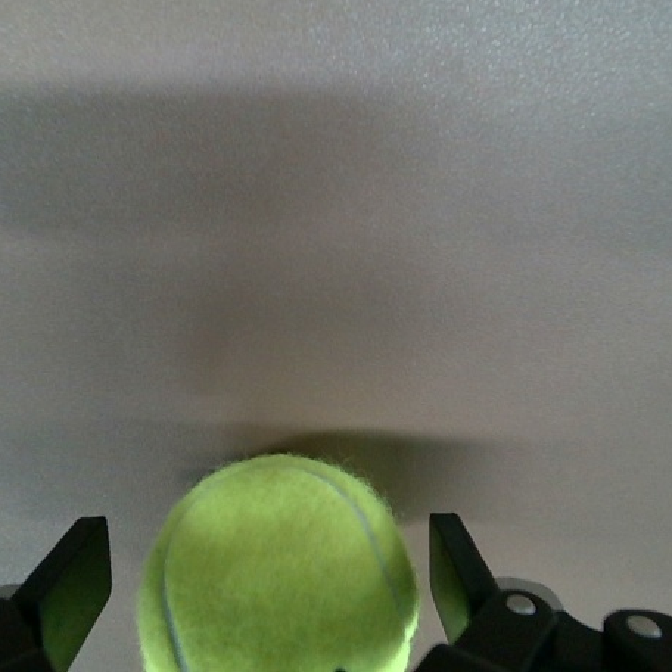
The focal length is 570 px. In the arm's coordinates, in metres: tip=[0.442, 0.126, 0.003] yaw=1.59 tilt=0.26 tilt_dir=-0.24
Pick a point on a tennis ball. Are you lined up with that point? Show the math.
Tennis ball: at (279, 568)
Where the gripper would land: (272, 513)
Gap right in the image ≈ 0.007 m
Gap up in the image ≈ 0.023 m, ignoring height (the point only appears below the landing spot because of the viewpoint)
Image right, in the arm's axes = (cos(yaw), sin(yaw)) = (cos(1.59), sin(1.59)) = (-0.019, 1.000)
Image up, in the arm's axes = (-sin(yaw), cos(yaw)) = (-1.000, -0.019)
Move = gap right * image right + gap up * image up = 0.007 * (-0.019, 1.000) + 0.023 * (-1.000, -0.019) = (-0.023, 0.007) m
Goal = tip + move = (0.442, 0.126) + (-0.023, 0.007) = (0.419, 0.133) m
Length of the move = sqrt((-0.023)^2 + 0.007^2) = 0.024 m
Lined up (within 0.02 m)? 0.024 >= 0.02, so no
